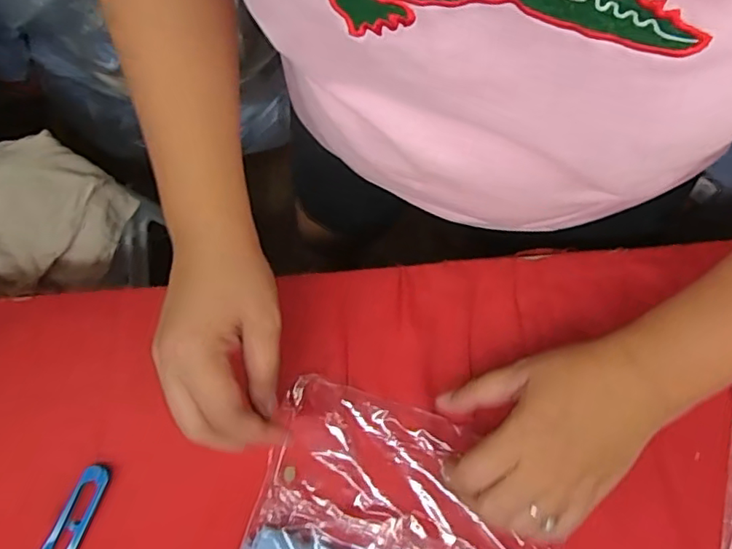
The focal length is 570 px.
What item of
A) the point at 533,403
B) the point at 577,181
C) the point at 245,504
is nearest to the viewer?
the point at 577,181

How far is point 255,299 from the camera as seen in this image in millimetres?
376

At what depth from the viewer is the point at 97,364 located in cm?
48.2

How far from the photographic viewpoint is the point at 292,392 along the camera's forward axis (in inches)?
17.58

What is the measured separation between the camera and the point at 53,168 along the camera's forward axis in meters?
0.748

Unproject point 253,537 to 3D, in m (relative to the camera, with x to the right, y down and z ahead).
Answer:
(-0.075, 0.181, 0.420)

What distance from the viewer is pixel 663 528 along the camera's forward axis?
40.2 cm

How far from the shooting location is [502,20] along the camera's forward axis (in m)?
0.200

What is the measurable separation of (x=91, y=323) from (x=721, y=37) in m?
0.481

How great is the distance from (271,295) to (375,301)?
0.361ft

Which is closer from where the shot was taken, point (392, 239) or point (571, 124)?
point (571, 124)

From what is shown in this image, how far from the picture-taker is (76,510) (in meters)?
0.439

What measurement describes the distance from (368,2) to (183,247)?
8.74 inches

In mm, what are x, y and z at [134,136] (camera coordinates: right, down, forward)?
(-495, -305, 1261)

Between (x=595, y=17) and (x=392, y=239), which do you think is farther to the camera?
(x=392, y=239)

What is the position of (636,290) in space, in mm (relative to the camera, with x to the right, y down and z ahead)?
(231, 13, 461)

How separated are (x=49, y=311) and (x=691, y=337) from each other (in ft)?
1.560

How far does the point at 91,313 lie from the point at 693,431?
483 millimetres

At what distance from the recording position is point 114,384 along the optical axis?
478 millimetres

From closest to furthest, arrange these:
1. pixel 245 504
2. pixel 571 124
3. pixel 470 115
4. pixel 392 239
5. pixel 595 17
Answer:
pixel 595 17 < pixel 571 124 < pixel 470 115 < pixel 245 504 < pixel 392 239

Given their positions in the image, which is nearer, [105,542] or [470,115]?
[470,115]

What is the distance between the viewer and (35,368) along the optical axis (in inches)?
18.63

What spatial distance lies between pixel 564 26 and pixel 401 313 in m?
0.301
